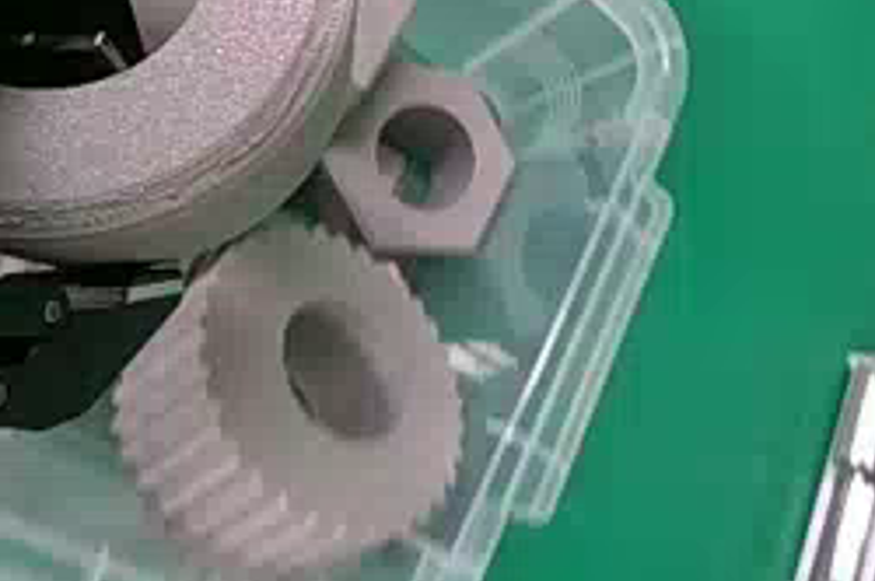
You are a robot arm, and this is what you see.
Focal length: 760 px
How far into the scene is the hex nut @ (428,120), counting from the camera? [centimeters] 36.8 centimeters
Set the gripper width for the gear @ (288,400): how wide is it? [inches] 4.1 inches
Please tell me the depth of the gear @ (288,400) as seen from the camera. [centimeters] 22.4 centimeters
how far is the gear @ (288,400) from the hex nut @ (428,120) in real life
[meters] 0.175 meters
